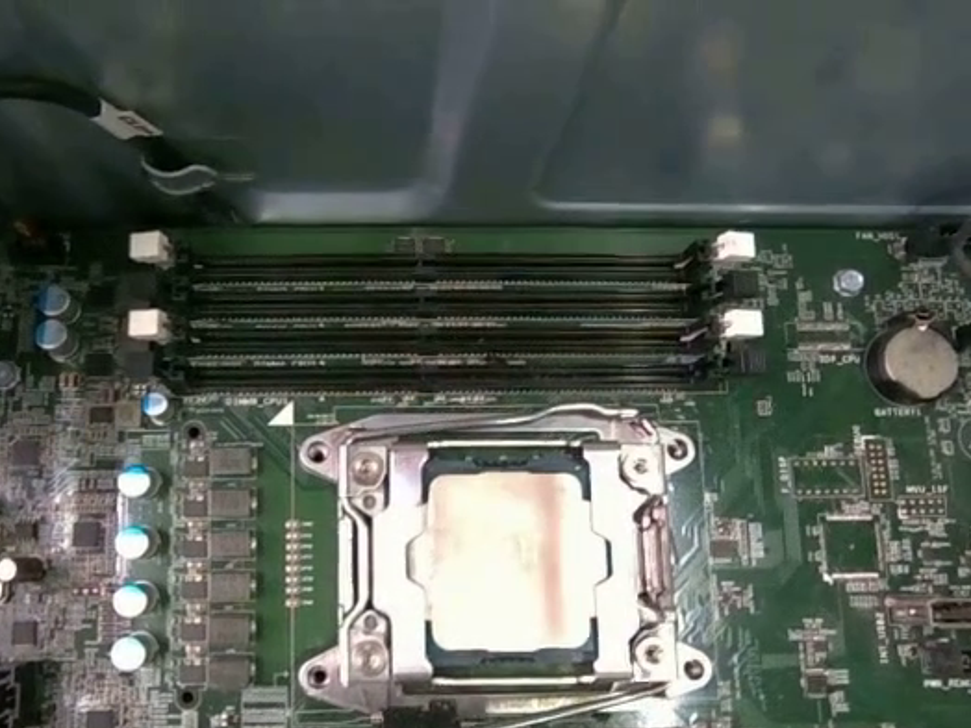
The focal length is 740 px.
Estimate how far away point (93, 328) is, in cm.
19.3
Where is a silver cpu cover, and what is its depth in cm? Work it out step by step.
Location: (503, 536)
Opposite edges: (339, 570), (669, 552)
Apparent span = sqrt((669 - 339)^2 + (570 - 552)^2) = 330 px
Real span: about 8.2 cm
Depth = focal length * real span / apparent span = 740 * 8.2 / 330 = 18.4 cm
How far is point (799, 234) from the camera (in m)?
0.20
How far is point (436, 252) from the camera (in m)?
0.20
